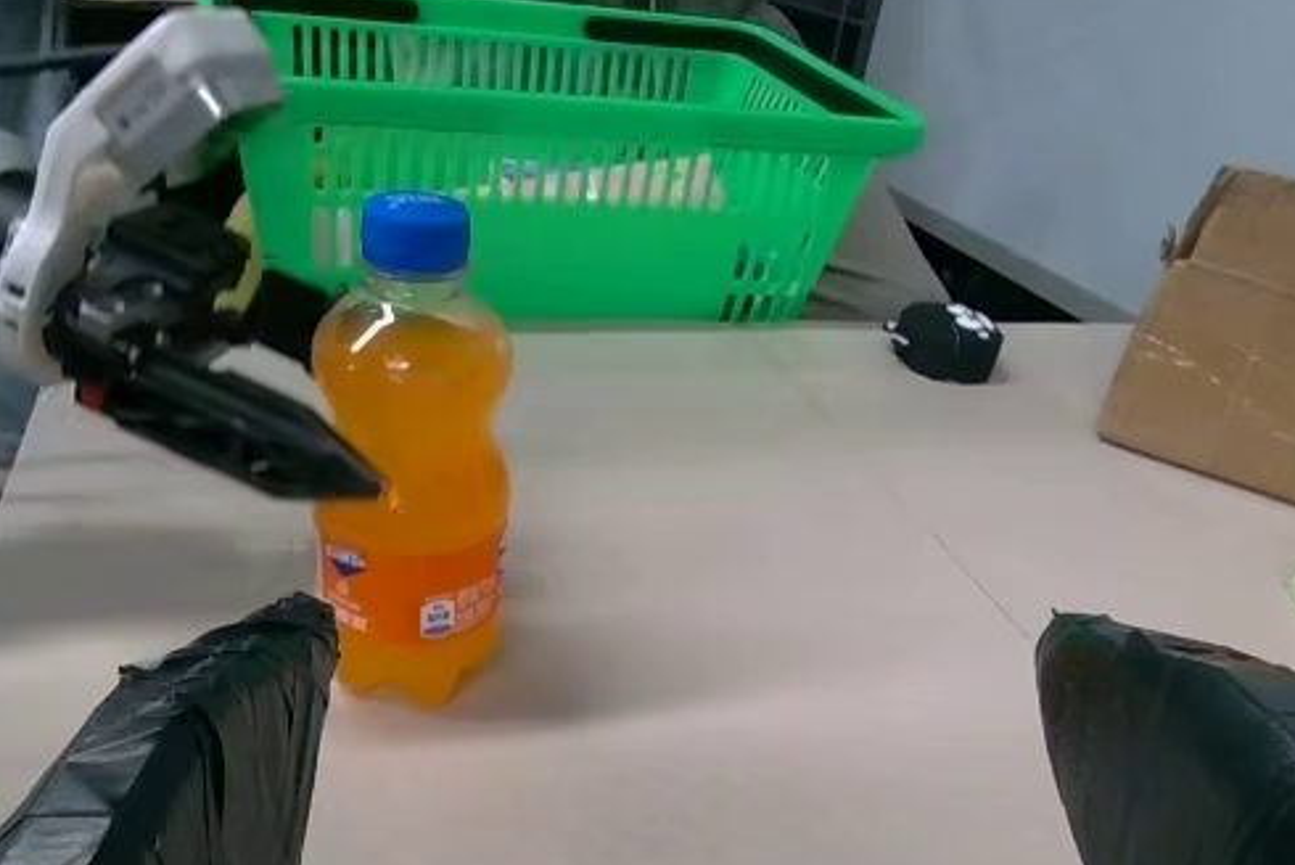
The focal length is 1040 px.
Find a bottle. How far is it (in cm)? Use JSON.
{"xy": [410, 355], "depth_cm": 28.8}
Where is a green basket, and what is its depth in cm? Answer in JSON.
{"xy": [656, 170], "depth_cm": 59.1}
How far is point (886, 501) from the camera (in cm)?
47.7
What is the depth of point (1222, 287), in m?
0.495
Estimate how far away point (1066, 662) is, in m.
0.100
